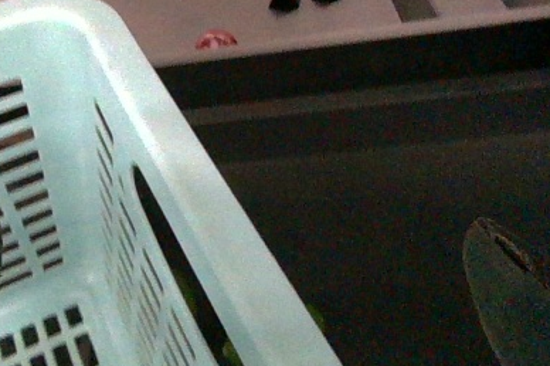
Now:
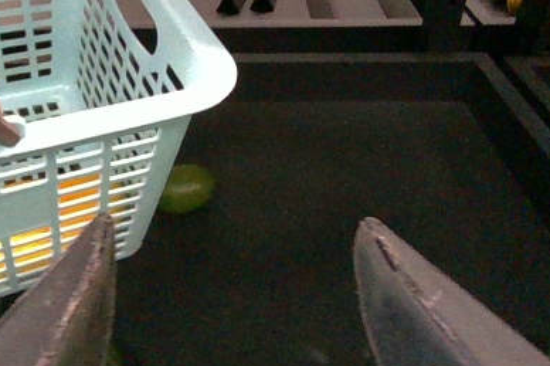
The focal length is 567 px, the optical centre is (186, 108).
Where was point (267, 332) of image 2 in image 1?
out of view
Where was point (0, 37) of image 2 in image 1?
out of view
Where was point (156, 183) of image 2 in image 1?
out of view
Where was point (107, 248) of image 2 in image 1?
on the gripper
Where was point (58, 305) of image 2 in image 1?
on the gripper
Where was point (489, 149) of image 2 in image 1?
out of view
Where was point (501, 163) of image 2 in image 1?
out of view
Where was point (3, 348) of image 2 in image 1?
on the gripper
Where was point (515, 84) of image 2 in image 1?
out of view
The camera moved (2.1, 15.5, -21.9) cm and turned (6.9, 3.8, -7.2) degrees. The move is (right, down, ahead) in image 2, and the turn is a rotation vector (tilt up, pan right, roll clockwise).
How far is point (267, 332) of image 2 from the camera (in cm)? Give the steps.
Match in image 1: out of view, so can't triangulate
Estimated depth ≈ 53.3 cm
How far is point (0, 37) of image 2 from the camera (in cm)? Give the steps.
Match in image 1: out of view, so can't triangulate
Estimated depth ≈ 51.0 cm
